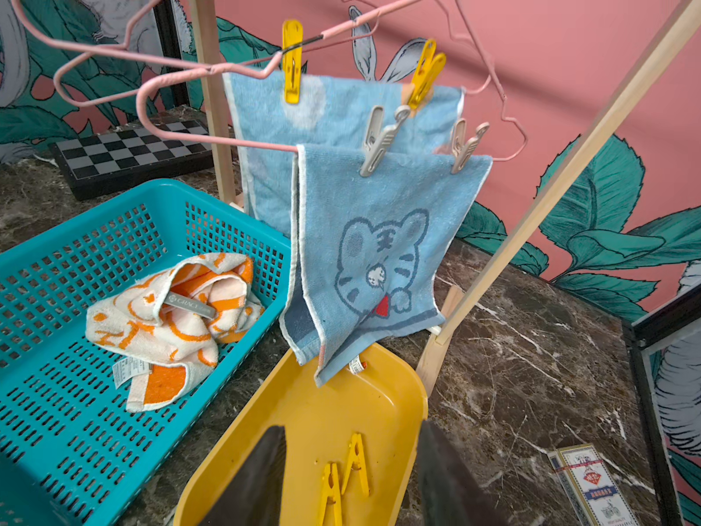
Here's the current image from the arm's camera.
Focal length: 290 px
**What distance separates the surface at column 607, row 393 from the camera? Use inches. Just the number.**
17.6

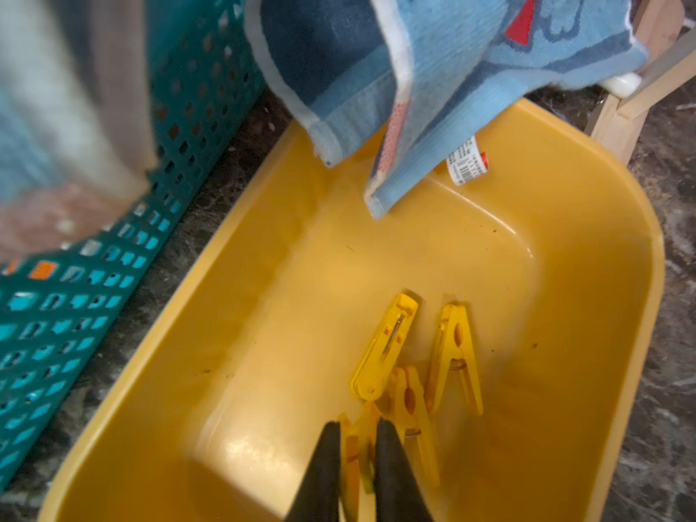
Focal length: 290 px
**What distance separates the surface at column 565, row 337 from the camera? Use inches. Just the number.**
5.4

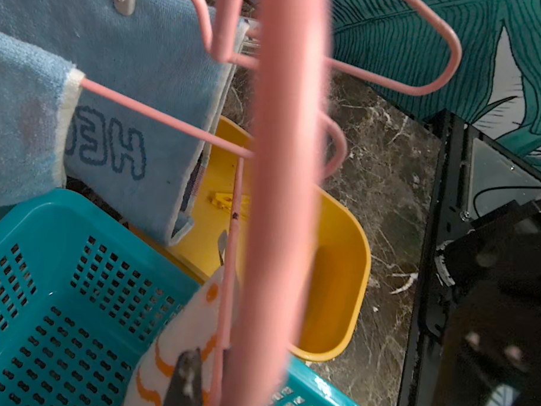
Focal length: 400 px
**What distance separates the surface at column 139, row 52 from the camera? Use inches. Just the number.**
9.3

